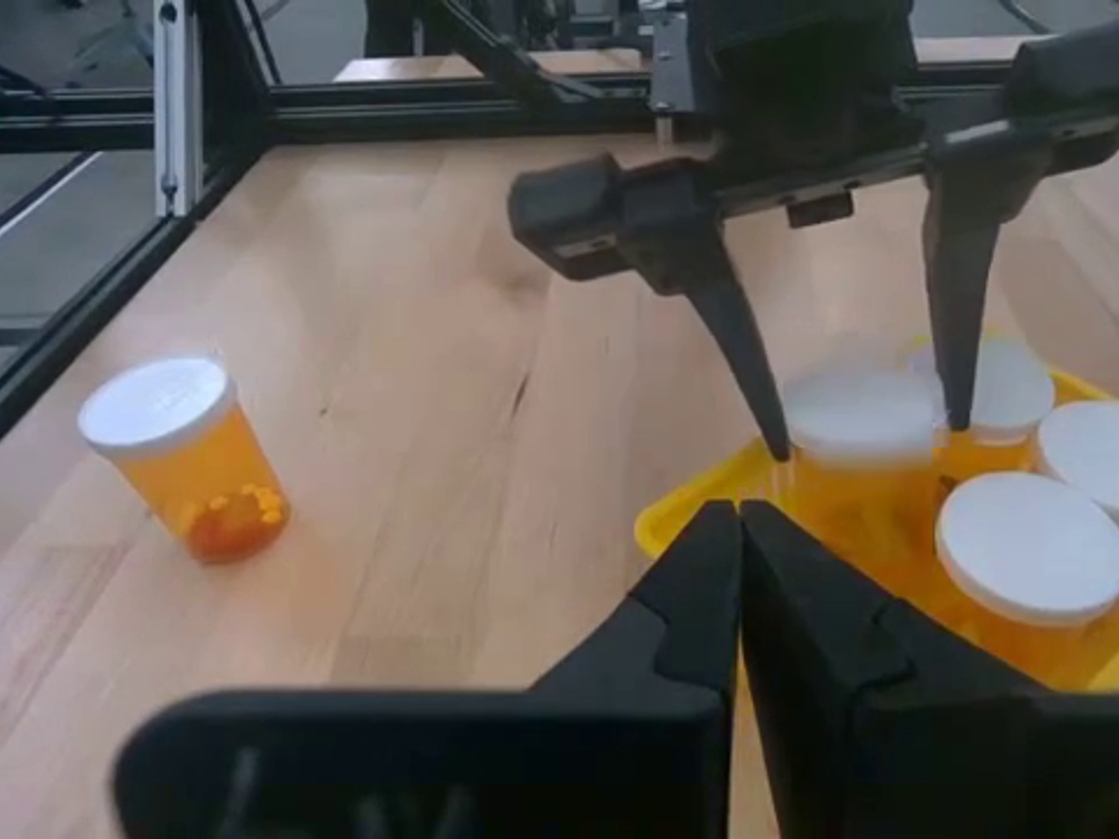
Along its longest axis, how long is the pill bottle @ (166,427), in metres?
My estimate is 0.077 m.

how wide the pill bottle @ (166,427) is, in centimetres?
My estimate is 4.3 cm.

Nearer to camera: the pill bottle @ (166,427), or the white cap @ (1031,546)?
The white cap is closer.

